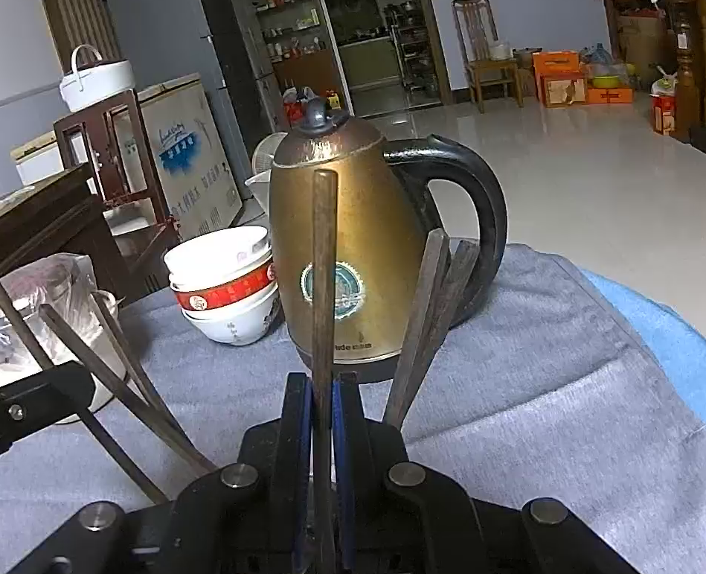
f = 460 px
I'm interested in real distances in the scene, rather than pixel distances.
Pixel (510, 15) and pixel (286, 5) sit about 222 centimetres from each other.
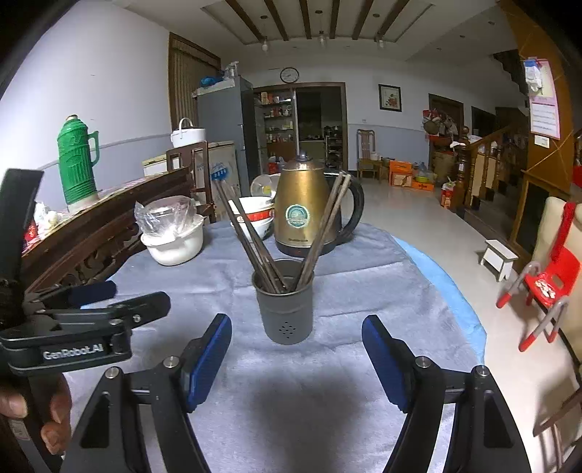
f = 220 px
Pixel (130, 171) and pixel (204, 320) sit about 190 centimetres from each other.
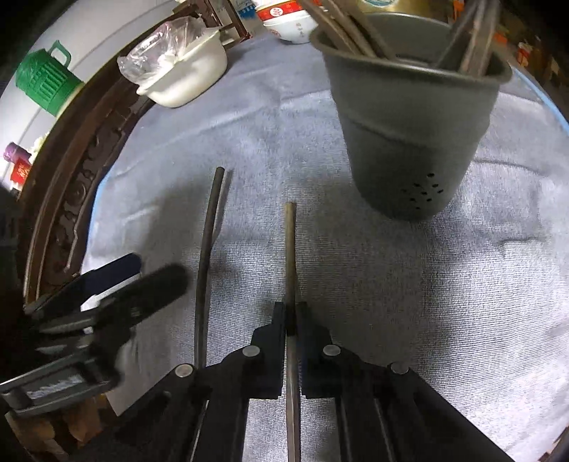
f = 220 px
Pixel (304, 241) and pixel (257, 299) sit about 5 centimetres from each other.
